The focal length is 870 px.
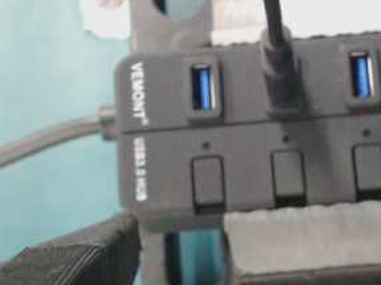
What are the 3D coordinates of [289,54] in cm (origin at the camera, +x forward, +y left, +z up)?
(20.3, -2.3, 2.1)

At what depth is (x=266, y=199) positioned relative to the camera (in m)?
0.219

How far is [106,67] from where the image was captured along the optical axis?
0.298 meters

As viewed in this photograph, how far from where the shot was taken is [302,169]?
22.1cm

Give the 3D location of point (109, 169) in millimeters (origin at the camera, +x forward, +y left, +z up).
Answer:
(288, 26, -9)

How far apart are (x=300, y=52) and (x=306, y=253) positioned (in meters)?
0.054

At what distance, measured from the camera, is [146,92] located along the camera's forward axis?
0.231m

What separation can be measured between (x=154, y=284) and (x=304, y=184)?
0.069 m

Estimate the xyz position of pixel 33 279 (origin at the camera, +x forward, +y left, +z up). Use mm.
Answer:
(107, 19, -17)

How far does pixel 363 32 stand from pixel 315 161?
3.8cm

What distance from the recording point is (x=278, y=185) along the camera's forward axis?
220mm

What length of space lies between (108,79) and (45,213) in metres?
0.049

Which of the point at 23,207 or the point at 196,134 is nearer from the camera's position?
the point at 196,134

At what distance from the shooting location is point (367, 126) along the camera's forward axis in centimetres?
22.2

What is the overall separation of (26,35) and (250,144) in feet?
0.374

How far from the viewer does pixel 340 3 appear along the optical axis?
0.235 meters

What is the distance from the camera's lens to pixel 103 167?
0.947ft

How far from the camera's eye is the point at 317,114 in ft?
0.737

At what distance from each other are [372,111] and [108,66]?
10.7cm
